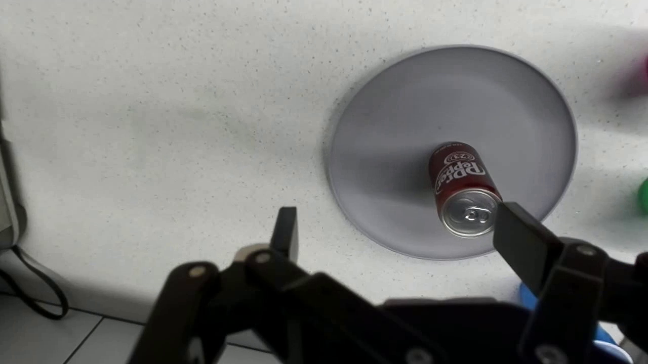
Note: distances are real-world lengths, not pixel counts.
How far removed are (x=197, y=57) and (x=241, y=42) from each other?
56 millimetres

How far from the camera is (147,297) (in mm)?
616

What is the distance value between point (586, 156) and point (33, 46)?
64.4 cm

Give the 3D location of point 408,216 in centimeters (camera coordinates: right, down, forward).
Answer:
(10.2, 4.8, 46.5)

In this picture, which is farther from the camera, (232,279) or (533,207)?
(533,207)

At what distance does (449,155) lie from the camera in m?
0.382

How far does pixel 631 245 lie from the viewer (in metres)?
0.444

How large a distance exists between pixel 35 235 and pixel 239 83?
44.5cm

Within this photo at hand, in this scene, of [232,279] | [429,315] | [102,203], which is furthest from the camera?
[102,203]

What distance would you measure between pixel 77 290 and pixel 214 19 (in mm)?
533

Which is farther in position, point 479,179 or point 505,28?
point 505,28

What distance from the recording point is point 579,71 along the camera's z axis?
0.364 m

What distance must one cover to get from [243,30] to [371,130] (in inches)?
6.91

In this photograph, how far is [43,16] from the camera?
41.8 cm

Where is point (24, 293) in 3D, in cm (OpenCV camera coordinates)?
(-53.6, 20.5, 65.4)

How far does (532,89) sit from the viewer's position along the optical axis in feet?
1.220

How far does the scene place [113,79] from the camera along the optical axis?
1.445 ft

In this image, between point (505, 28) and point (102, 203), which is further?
point (102, 203)

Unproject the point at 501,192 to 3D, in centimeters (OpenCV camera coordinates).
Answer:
(20.3, 1.7, 43.2)

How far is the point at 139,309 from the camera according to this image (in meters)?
0.634

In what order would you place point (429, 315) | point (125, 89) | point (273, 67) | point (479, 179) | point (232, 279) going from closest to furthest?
1. point (429, 315)
2. point (232, 279)
3. point (479, 179)
4. point (273, 67)
5. point (125, 89)

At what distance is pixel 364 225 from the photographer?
1.565 feet

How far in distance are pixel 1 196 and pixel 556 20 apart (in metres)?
0.712
